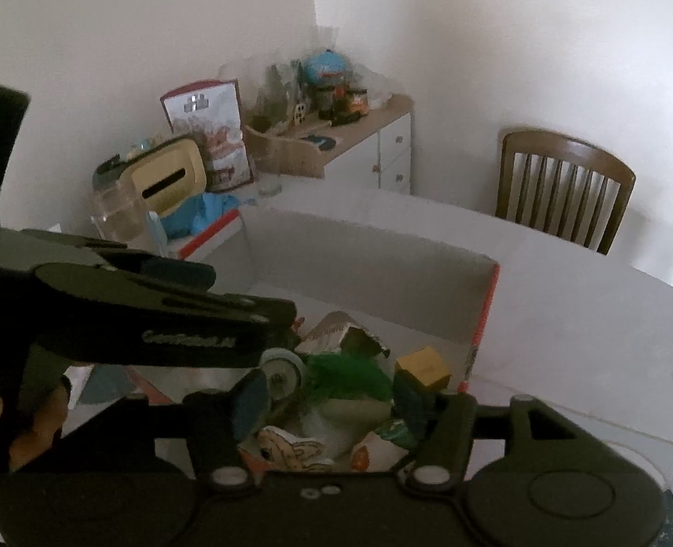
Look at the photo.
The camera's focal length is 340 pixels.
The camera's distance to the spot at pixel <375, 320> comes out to 356 mm.
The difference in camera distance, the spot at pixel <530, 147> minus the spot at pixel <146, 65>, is 285 mm.
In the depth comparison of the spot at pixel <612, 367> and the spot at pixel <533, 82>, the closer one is the spot at pixel <612, 367>.
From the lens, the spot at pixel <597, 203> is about 825 mm away.
